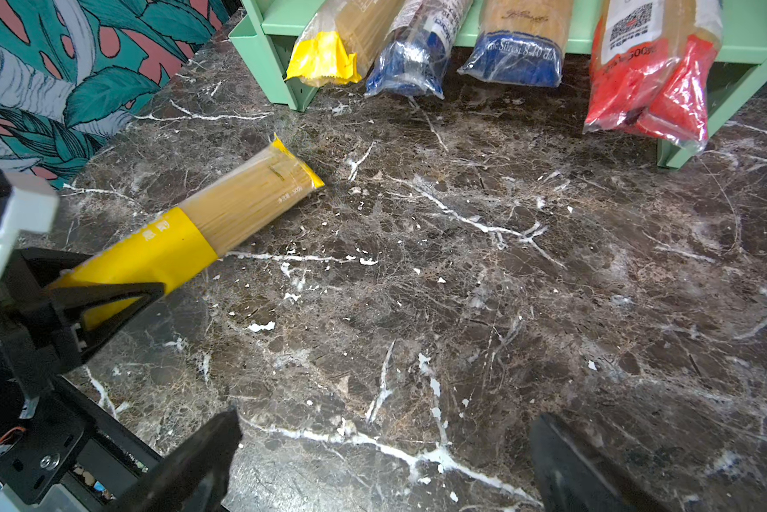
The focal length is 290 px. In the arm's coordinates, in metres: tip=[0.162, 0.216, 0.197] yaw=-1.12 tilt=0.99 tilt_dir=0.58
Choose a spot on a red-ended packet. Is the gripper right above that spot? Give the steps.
Red-ended packet: at (657, 39)
Spot straight below the gripper: (420, 433)
Error right in the picture ≈ 0.179 m
Error up in the picture ≈ 0.207 m
Picture right, in the arm's axes = (cos(yaw), sin(yaw)) = (cos(-1.12), sin(-1.12)) = (0.436, -0.900)
Picture up, in the arm's axes = (-sin(yaw), cos(yaw)) = (0.900, 0.436)
Move = error right × picture right + error up × picture up = 0.179 × (0.436, -0.900) + 0.207 × (0.900, 0.436) = (0.264, -0.071) m
Target = tip + move = (0.162, 0.216) + (0.264, -0.071) = (0.426, 0.145) m
Length of the move = √(0.264² + (-0.071)²) = 0.273 m
Lined up (within 0.02 m)? 0.273 ≥ 0.02, so no
